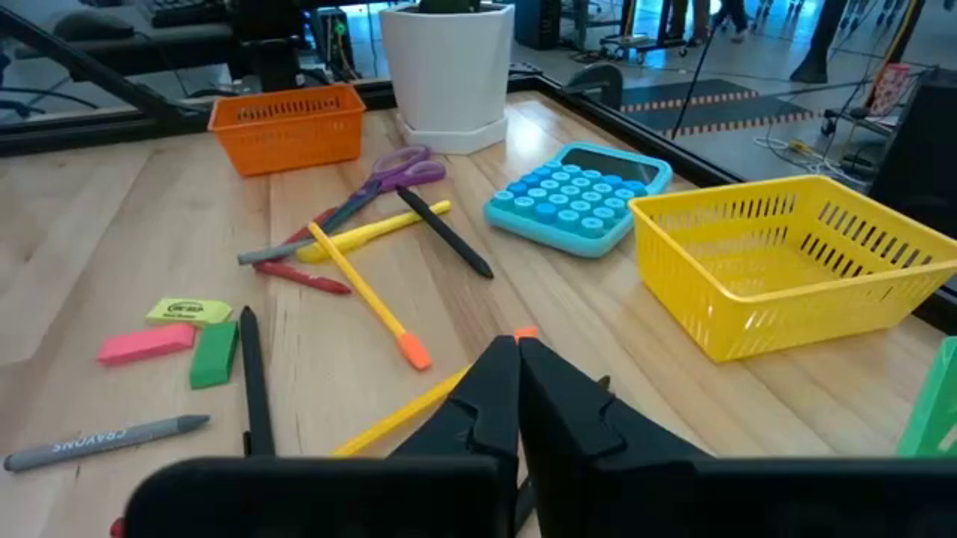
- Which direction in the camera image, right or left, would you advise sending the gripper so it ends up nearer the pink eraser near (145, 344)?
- left
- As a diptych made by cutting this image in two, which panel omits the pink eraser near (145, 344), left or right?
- right
